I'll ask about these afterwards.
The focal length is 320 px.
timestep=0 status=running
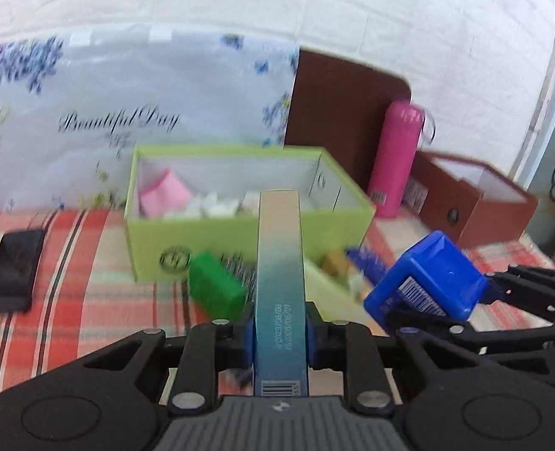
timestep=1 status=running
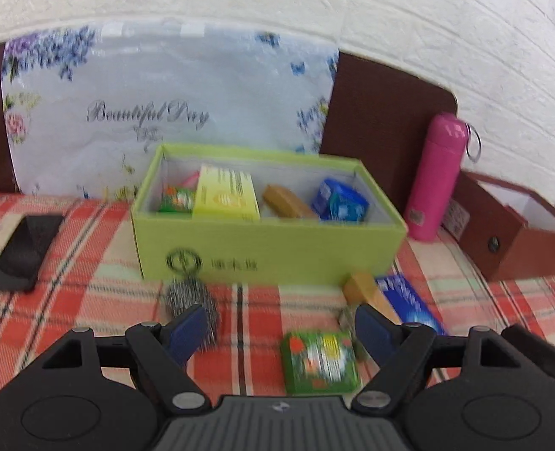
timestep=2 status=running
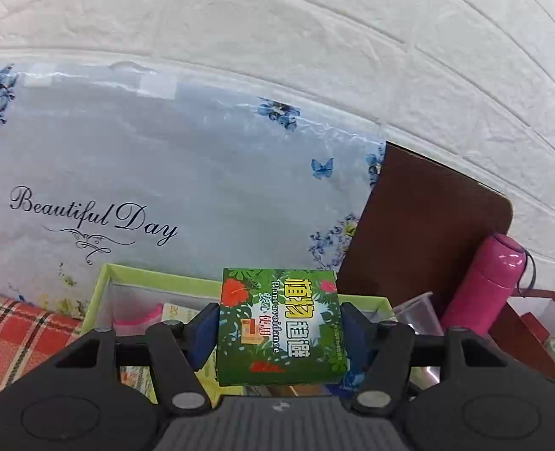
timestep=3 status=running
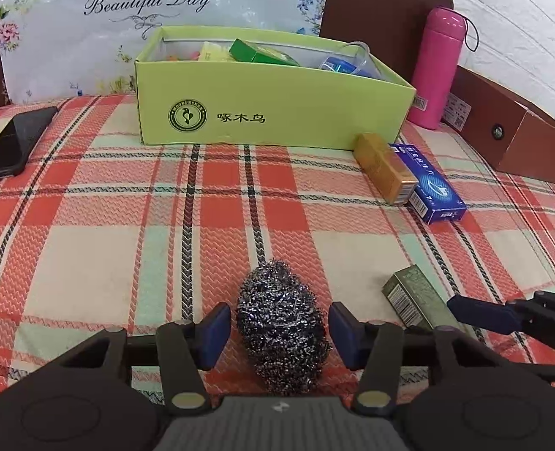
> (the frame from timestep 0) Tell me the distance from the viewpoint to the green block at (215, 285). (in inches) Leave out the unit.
10.7
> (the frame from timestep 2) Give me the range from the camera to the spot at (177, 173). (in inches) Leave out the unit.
9.2
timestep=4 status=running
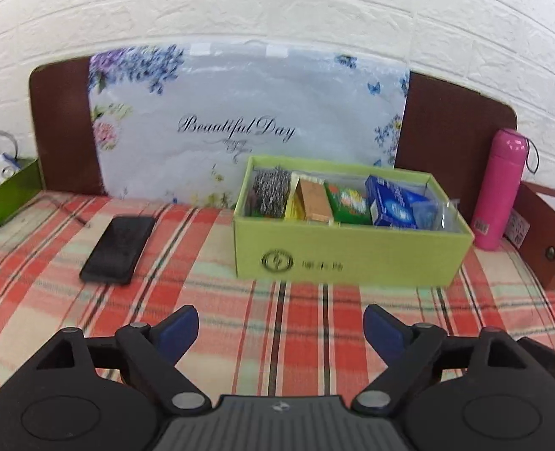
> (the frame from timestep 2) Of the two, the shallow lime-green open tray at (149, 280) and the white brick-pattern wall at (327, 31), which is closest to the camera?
white brick-pattern wall
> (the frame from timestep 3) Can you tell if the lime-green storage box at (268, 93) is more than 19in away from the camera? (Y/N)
N.
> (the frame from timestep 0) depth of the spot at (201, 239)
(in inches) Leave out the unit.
12.2
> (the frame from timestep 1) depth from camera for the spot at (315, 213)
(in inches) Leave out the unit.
16.5
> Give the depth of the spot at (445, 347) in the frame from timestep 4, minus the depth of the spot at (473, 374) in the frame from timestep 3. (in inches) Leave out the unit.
1.0
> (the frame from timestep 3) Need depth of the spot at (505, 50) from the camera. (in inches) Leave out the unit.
16.9
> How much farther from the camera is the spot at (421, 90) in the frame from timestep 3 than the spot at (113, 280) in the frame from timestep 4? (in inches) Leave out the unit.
3.0
